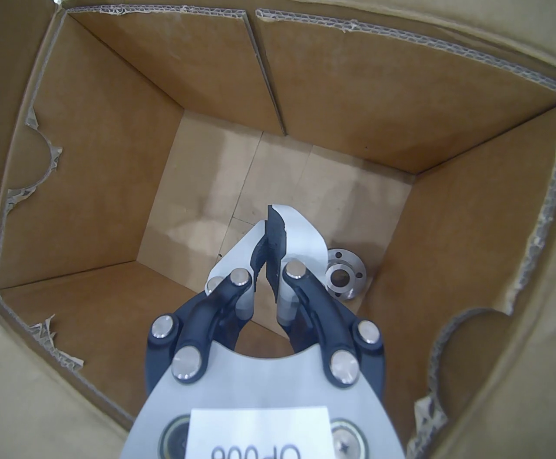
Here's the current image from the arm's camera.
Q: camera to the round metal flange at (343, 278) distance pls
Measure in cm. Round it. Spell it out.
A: twenty-two centimetres
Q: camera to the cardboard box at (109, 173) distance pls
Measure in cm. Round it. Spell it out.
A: twenty-one centimetres
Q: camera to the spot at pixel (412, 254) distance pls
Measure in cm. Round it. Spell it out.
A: sixteen centimetres
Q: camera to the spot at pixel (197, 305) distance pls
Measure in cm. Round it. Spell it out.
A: seven centimetres
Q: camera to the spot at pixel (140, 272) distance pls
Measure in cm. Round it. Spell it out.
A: twenty-six centimetres
